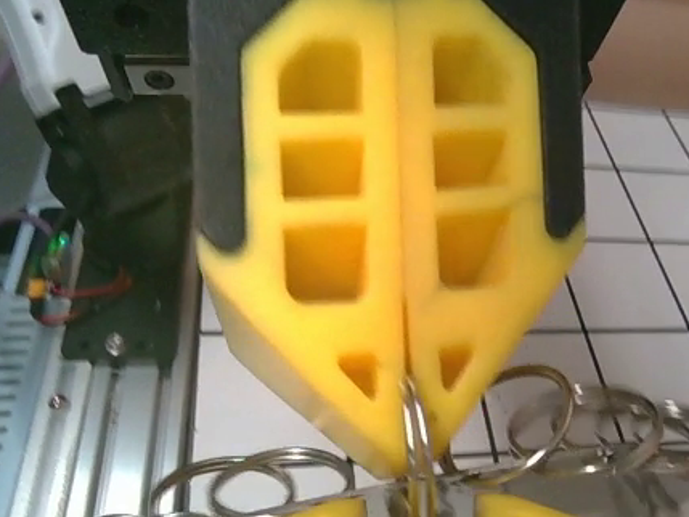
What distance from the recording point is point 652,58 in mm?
744

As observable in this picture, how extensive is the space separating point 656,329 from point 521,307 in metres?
0.489

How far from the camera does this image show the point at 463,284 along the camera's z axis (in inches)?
3.74

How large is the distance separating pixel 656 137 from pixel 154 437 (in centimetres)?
59.5

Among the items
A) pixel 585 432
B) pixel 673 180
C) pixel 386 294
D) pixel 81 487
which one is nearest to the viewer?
pixel 386 294

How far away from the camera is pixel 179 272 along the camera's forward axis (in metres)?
0.477

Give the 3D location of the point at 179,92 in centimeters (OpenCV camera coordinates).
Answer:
(-3.5, -3.5, 14.2)

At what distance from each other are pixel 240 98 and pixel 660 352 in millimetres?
500

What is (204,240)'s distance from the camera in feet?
0.259

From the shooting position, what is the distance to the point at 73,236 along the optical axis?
1.597ft

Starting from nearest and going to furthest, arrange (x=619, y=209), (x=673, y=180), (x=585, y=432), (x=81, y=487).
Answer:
1. (x=81, y=487)
2. (x=585, y=432)
3. (x=619, y=209)
4. (x=673, y=180)

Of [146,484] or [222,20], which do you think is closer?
[222,20]

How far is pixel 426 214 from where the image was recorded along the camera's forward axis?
0.081m

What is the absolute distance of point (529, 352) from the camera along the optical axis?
0.476m

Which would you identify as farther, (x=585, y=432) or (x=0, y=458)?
(x=585, y=432)

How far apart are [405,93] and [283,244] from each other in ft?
0.082

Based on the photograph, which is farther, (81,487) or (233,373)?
(233,373)

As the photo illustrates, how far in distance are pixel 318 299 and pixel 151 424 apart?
349 mm

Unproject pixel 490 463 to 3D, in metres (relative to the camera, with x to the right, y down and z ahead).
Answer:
(0.099, 0.138, 0.414)

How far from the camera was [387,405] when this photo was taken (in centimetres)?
7.9

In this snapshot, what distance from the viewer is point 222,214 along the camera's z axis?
79 mm

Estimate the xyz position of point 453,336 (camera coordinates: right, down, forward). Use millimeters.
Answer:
(14, 10, 80)

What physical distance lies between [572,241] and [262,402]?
0.365 m
